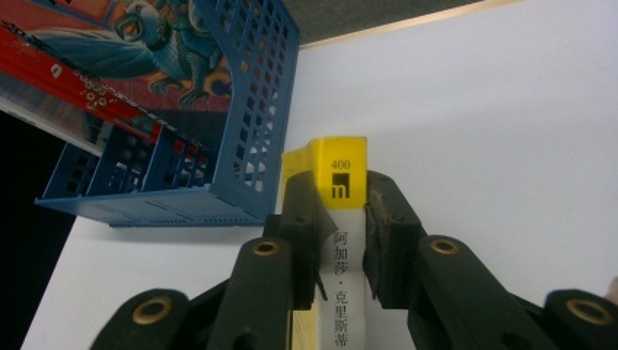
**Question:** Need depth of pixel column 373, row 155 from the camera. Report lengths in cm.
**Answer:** 29.5 cm

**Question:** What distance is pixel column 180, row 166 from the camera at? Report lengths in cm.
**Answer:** 31.6 cm

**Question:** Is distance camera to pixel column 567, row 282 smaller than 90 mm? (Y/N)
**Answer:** N

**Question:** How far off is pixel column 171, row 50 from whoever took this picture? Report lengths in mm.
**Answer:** 279 mm

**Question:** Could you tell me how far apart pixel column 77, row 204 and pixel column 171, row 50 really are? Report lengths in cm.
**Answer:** 18.6 cm

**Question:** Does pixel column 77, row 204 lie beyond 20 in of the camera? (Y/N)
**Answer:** N

